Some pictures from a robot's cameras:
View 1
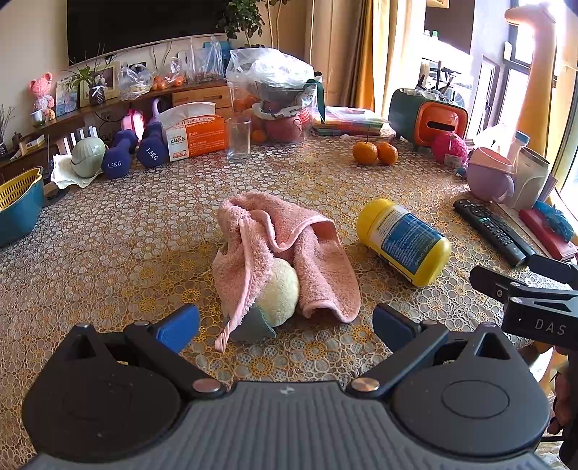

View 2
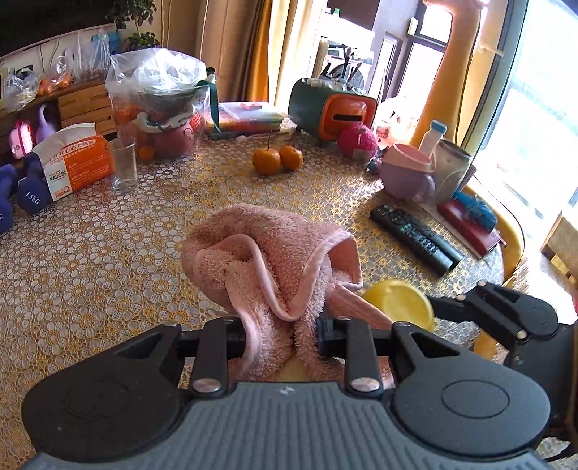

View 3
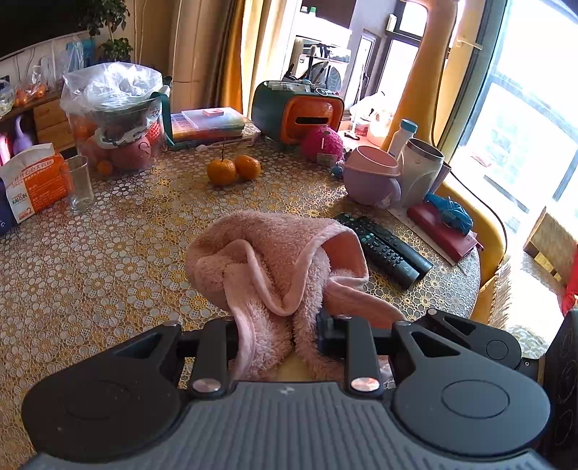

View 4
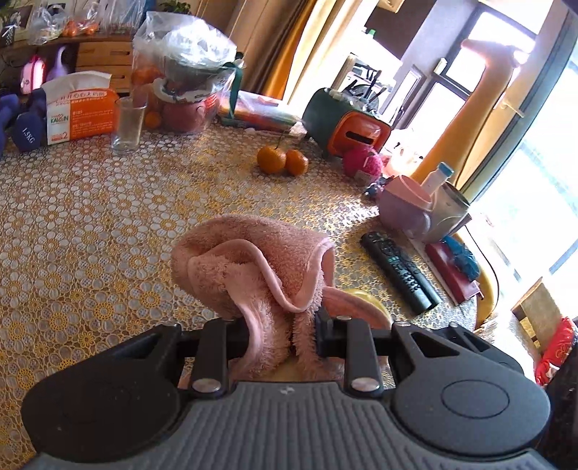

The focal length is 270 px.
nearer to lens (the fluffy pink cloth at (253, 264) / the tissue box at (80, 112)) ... fluffy pink cloth
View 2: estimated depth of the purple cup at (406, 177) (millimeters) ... 450
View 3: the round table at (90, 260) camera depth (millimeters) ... 288
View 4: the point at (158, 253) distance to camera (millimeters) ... 266
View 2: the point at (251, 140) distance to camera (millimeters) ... 583
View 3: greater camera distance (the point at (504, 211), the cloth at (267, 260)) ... point at (504, 211)
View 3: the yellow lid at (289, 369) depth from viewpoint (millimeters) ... 102
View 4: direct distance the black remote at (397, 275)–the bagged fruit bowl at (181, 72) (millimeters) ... 480
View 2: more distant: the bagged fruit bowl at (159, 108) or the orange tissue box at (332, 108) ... orange tissue box
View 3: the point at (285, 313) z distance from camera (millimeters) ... 107
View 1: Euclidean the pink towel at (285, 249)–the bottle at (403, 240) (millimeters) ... 121
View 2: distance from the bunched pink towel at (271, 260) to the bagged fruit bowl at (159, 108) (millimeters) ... 420
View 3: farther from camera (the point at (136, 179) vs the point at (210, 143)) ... point at (210, 143)
